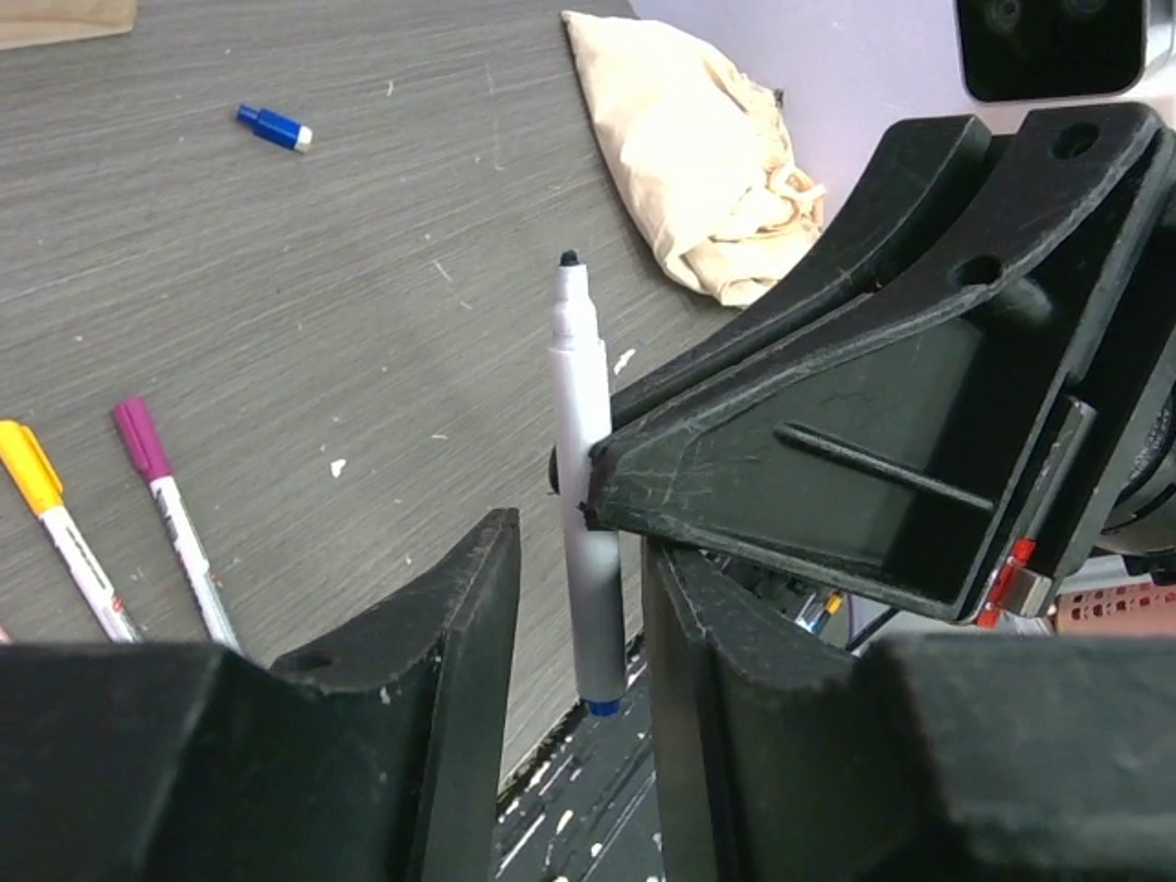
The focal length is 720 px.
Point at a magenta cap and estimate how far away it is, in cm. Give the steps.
Position in the image: (136, 427)
Opposite edges: (126, 401), (157, 478)
Size in the image = √((157 - 126)² + (478 - 401)²) = 83 px
Real size ≈ 3.8 cm
Distance = focal length · real size / size in the image = 720 · 3.8 / 83 = 33.0 cm
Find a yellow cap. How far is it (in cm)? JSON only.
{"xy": [22, 454], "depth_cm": 29.5}
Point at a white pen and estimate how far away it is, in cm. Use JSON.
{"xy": [577, 353], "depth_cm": 10.9}
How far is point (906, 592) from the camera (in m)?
0.136
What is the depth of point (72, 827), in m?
0.029
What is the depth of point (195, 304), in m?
0.366
